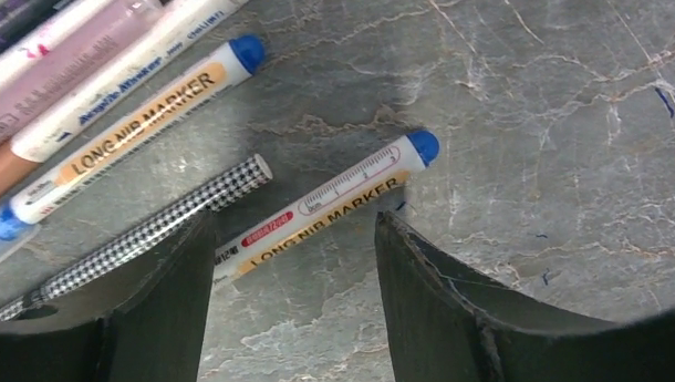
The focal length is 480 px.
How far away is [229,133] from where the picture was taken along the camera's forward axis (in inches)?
5.87

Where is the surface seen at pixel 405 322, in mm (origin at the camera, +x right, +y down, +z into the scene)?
(15, 29, 109)

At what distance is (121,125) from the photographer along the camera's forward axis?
0.136m

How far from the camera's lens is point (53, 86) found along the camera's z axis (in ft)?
0.428

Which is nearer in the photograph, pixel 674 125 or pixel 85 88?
pixel 85 88

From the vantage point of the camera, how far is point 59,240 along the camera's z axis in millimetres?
156

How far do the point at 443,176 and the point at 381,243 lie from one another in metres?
0.035

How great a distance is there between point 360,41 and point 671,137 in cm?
10.2

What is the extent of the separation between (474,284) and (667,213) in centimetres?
10.7

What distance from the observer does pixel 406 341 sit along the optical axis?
4.24 inches

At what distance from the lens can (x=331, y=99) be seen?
14.8cm

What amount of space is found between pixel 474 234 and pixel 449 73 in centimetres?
5.3

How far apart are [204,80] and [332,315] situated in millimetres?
89

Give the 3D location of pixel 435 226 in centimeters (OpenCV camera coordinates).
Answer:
(3.2, 1.1, 16.0)

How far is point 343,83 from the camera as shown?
147 millimetres

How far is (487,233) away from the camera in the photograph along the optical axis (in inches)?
6.38

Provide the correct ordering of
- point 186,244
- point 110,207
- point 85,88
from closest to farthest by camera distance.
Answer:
point 186,244 < point 85,88 < point 110,207

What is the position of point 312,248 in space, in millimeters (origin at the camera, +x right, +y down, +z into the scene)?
(-9, 19, 161)

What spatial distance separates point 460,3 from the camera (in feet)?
0.466

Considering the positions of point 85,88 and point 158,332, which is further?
point 85,88

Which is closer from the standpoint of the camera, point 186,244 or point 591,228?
point 186,244

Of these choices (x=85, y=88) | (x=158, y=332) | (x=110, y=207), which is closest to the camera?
(x=158, y=332)
